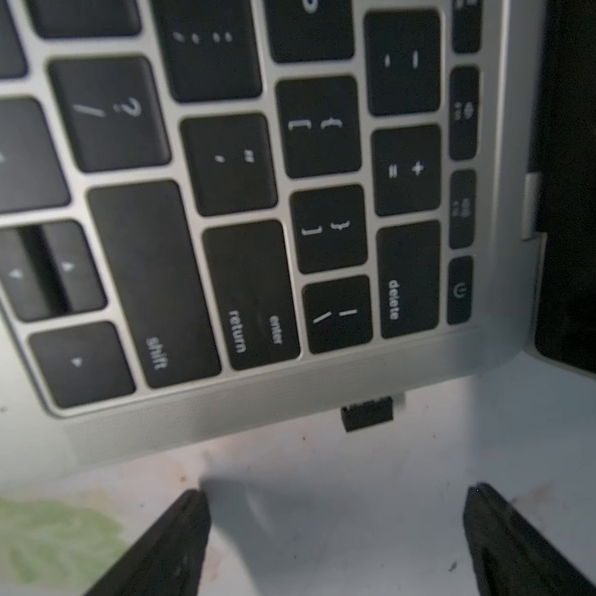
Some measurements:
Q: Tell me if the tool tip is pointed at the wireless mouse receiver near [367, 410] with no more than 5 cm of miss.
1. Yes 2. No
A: 1. Yes
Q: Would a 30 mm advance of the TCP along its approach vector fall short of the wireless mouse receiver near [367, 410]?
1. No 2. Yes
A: 1. No
